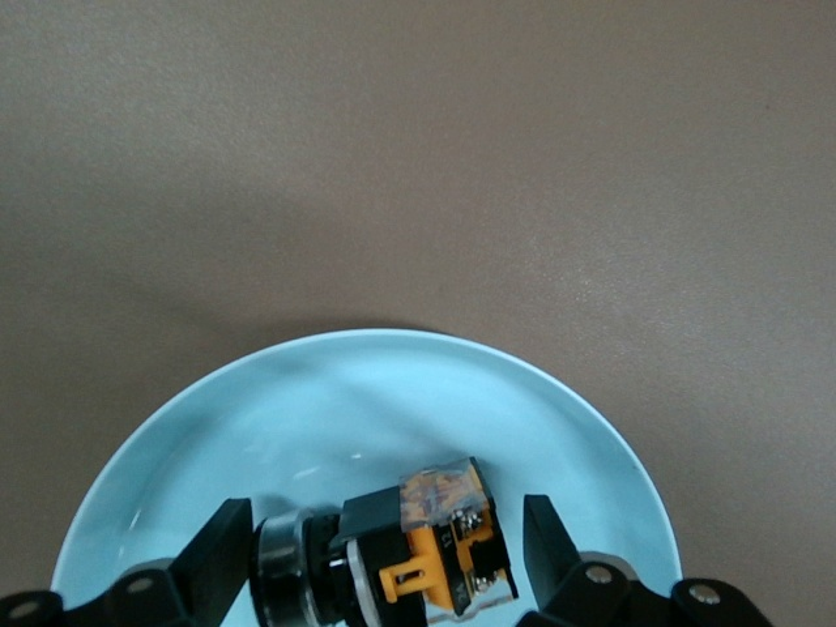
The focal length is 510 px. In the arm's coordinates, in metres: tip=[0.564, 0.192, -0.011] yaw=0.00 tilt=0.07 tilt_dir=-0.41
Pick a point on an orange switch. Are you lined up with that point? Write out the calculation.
Orange switch: pixel (392, 557)
Where the gripper would land: (390, 510)
Offset right in the image ≈ 0.001 m
Offset up in the image ≈ 0.005 m (measured in the arm's xy plane; from this camera angle, the point appears below the landing spot)
Image right, in the arm's axes = (cos(yaw), sin(yaw)) = (cos(0.00), sin(0.00)) = (1.000, 0.000)
Image up, in the arm's axes = (-sin(yaw), cos(yaw)) = (0.000, 1.000)
Move = offset right * image right + offset up * image up = 0.001 * (1.000, 0.000) + 0.005 * (0.000, 1.000) = (0.001, 0.005) m
New position = tip + move = (0.564, 0.192) + (0.001, 0.005) = (0.565, 0.197) m
Distance to move = sqrt(0.001^2 + 0.005^2) = 0.005 m
Lined up (within 0.02 m)? 0.005 < 0.02, so yes
